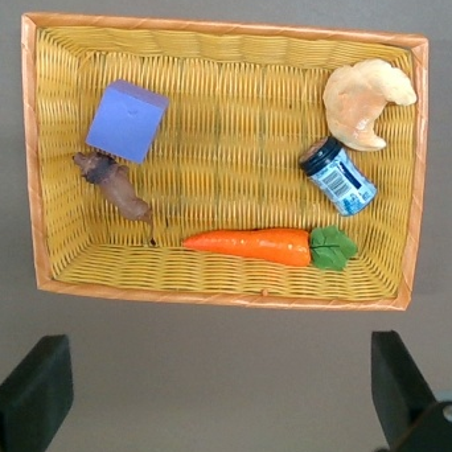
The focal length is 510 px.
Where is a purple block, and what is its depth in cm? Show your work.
Pixel: (123, 131)
Edges: (98, 109), (154, 132)
Span in the image = sqrt((154 - 98)^2 + (132 - 109)^2) = 61 px
Actual span: about 5.9 cm
Depth = focal length * actual span / span in the image = 510 * 5.9 / 61 = 49.3 cm
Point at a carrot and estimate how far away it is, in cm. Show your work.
Pixel: (282, 245)
Edges: (191, 237), (309, 249)
Span in the image = sqrt((309 - 191)^2 + (249 - 237)^2) = 119 px
Actual span: about 13.2 cm
Depth = focal length * actual span / span in the image = 510 * 13.2 / 119 = 56.6 cm
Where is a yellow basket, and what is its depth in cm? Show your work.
Pixel: (243, 85)
Edges: (26, 153), (423, 173)
Span in the image = sqrt((423 - 26)^2 + (173 - 153)^2) = 398 px
Actual span: about 39.4 cm
Depth = focal length * actual span / span in the image = 510 * 39.4 / 398 = 50.5 cm
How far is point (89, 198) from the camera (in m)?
0.565
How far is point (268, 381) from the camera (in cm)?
61.2
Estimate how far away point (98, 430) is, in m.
0.620
